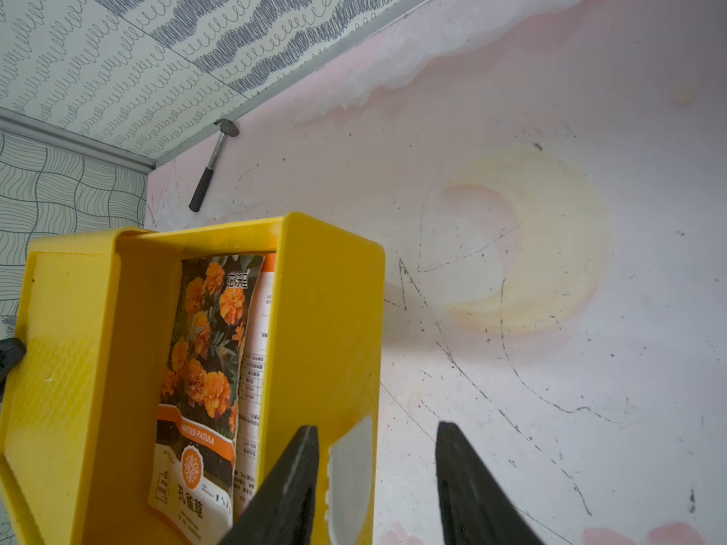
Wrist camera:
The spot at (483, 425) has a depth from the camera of 256 millimetres.
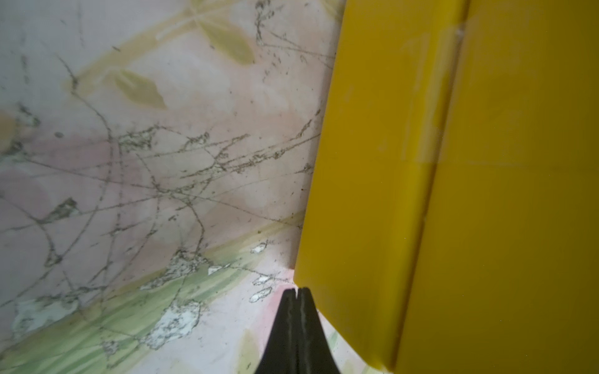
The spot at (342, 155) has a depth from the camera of 118 millimetres.
